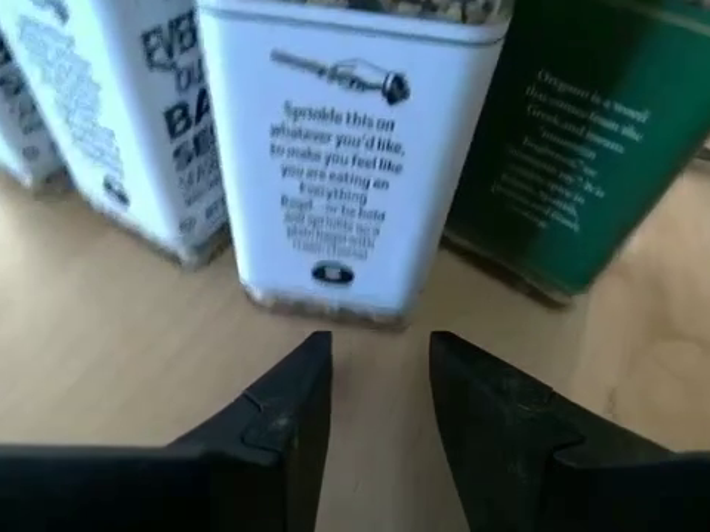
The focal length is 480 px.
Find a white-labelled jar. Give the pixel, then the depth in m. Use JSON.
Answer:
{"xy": [343, 155], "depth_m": 0.078}

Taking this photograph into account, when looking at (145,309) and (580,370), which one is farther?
(580,370)

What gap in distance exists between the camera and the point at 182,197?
0.106m

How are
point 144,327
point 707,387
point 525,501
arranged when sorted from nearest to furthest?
point 525,501 < point 144,327 < point 707,387

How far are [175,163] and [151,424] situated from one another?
0.182 ft

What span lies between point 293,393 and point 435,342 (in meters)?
0.039

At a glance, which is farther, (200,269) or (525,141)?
(200,269)

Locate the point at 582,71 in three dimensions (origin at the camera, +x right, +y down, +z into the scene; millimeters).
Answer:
(39, -34, 85)

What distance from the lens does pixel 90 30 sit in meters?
0.078

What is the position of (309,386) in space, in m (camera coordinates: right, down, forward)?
(-0.007, 0.019, 0.076)

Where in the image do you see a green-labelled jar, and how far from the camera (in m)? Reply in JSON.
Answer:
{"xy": [613, 148], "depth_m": 0.090}

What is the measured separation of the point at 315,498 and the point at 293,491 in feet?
0.070

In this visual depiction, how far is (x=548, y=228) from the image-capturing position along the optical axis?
0.358 feet

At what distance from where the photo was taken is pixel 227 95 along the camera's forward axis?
0.238 feet

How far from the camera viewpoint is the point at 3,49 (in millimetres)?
104

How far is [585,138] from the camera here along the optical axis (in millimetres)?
92

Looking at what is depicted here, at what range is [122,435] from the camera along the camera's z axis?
9.7 centimetres

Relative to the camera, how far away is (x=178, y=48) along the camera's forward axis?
8.3cm

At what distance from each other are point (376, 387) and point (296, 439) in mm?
48
